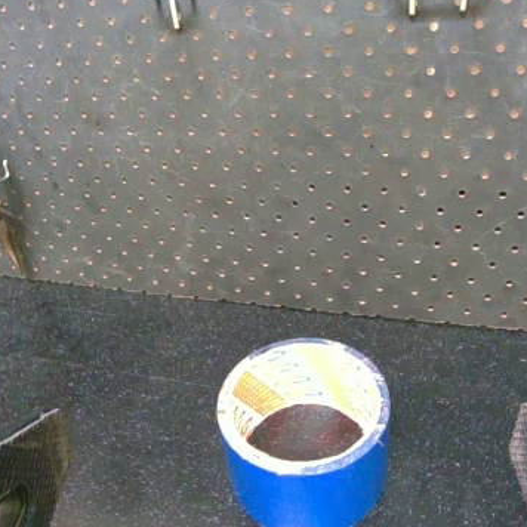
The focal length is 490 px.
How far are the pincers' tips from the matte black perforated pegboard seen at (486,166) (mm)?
About 269 mm.
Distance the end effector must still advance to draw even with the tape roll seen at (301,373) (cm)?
About 15.4 cm.
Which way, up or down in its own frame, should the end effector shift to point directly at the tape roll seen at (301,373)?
Down.
